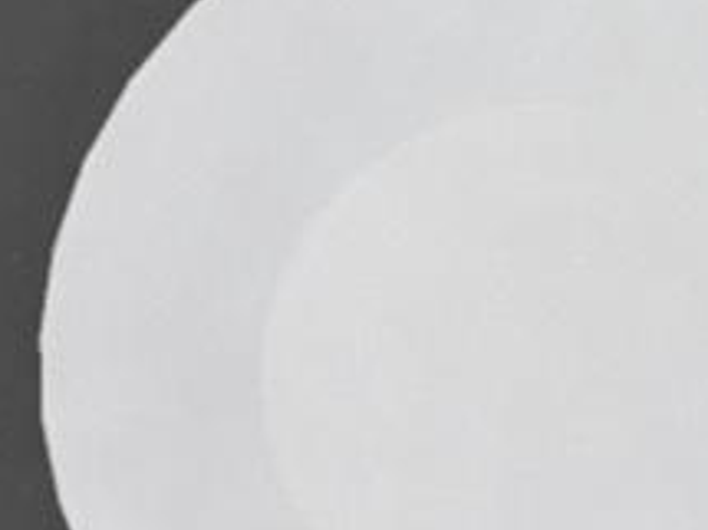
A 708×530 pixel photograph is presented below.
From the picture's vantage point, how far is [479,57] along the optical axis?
0.24m

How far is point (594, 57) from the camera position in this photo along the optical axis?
0.24 metres

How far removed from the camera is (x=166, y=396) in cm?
24.9

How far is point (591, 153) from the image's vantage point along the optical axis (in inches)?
9.87

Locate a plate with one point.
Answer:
(548, 330)

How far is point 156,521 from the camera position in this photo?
0.25 m

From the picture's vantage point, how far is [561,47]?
0.799 feet

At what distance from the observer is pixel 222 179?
0.795ft
